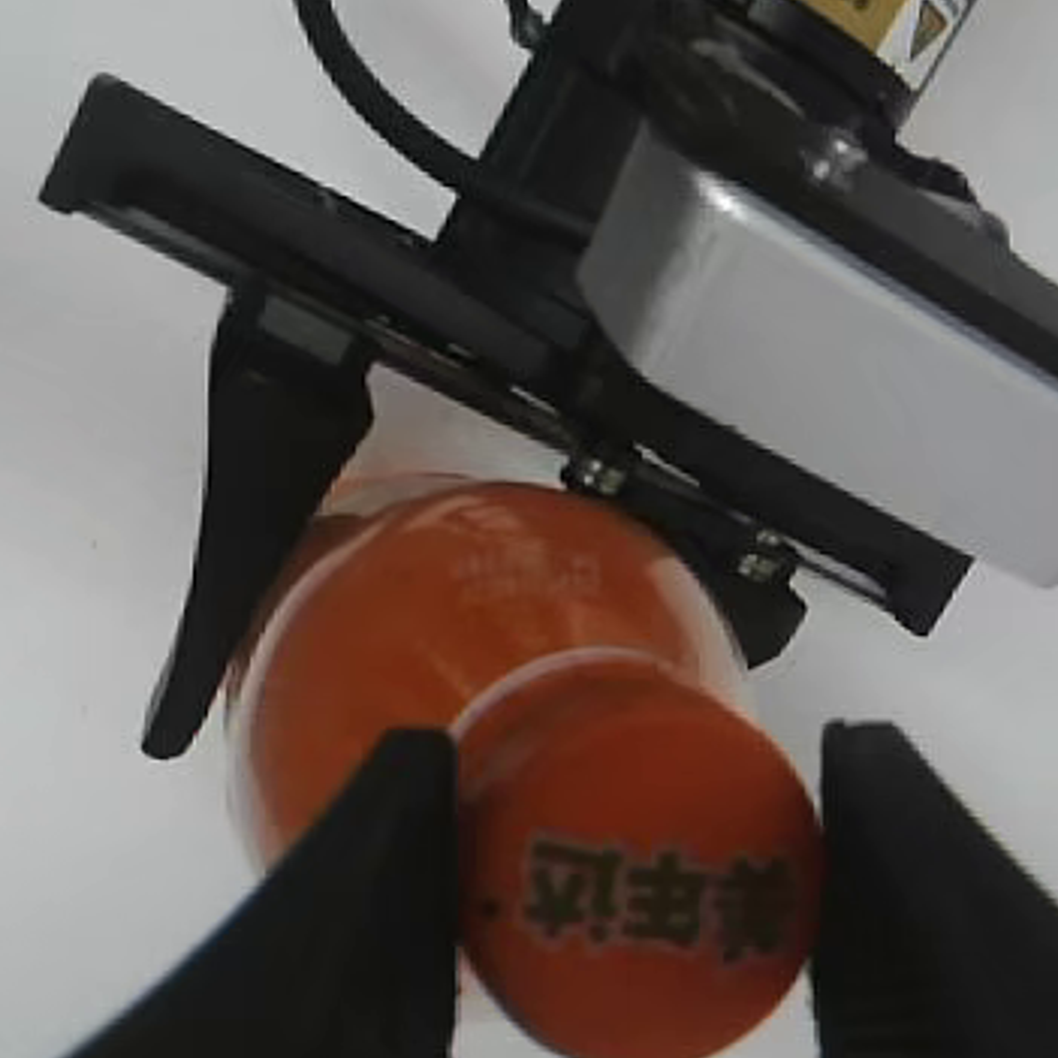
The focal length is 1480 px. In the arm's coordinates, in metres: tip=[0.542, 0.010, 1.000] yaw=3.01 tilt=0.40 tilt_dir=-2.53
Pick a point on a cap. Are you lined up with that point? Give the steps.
Cap: pixel (646, 890)
Going straight down, the gripper lands at: (643, 840)
Offset right in the image ≈ -0.004 m
Offset up in the image ≈ 0.000 m
Image right, in the arm's axes = (cos(yaw), sin(yaw)) = (cos(3.01), sin(3.01)) = (-0.991, 0.131)
Image up, in the arm's axes = (-sin(yaw), cos(yaw)) = (-0.131, -0.991)
Move = offset right × image right + offset up × image up = -0.004 × (-0.991, 0.131) + 0.000 × (-0.131, -0.991) = (0.004, -0.001) m
Target = tip + move = (0.542, 0.010) + (0.004, -0.001) = (0.546, 0.009) m
Distance to move = √(0.004² + (-0.001)²) = 0.004 m
Lined up (within 0.02 m)? 0.004 < 0.02, so yes
